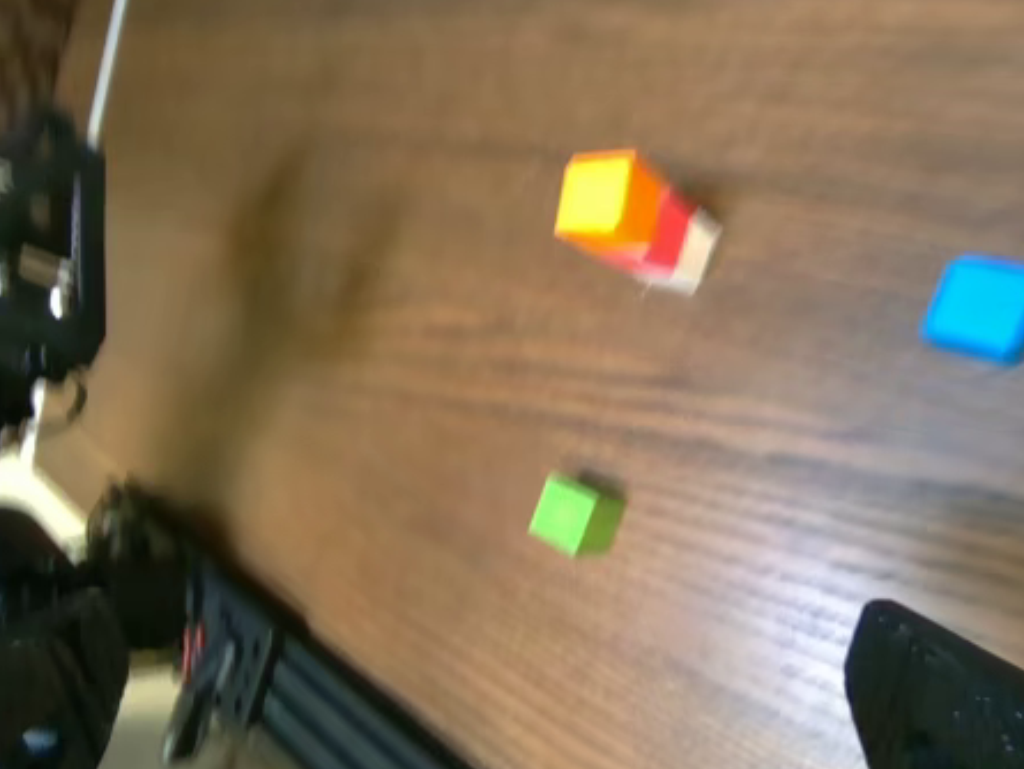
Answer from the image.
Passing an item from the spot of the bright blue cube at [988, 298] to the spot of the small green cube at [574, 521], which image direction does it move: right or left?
left
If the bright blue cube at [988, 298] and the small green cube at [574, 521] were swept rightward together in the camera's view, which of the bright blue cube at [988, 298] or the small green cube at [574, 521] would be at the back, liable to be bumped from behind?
the small green cube
